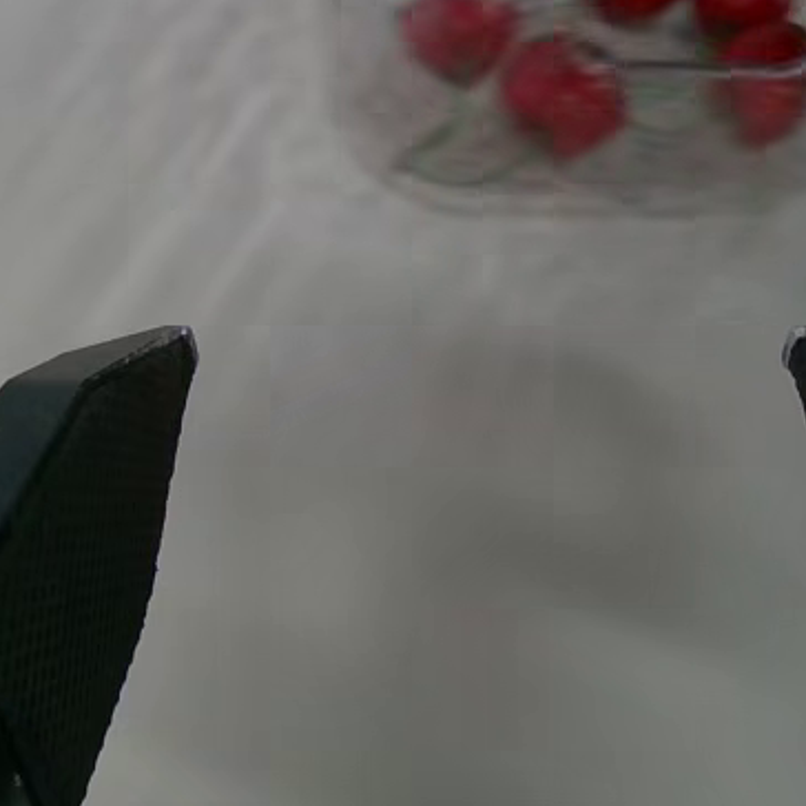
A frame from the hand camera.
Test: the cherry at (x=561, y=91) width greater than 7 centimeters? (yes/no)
no

